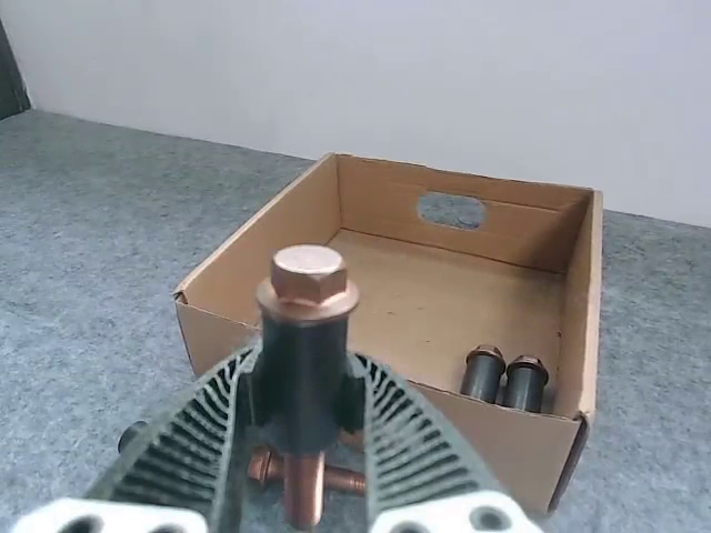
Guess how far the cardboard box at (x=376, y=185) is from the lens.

372 millimeters

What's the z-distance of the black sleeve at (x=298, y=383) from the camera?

109 millimeters

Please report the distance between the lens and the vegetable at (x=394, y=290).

not in this picture

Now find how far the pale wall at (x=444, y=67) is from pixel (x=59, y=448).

371 millimeters

